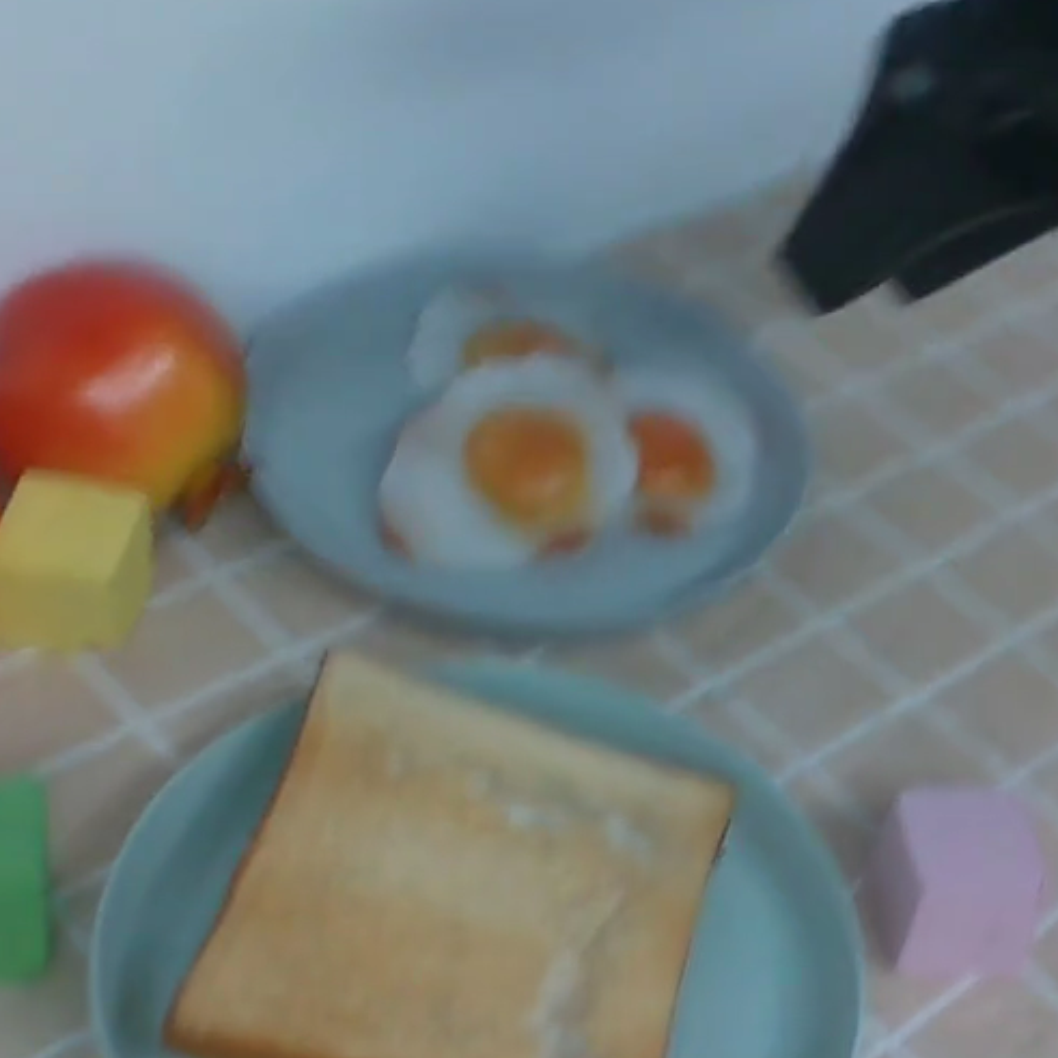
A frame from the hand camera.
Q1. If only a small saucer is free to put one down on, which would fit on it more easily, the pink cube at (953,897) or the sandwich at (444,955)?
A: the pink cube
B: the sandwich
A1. A

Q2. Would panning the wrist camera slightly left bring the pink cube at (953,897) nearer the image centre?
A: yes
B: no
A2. B

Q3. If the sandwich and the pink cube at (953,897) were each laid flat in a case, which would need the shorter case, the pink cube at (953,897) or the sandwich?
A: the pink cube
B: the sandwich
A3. A

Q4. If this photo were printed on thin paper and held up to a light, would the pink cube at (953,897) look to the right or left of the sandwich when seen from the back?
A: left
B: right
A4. A

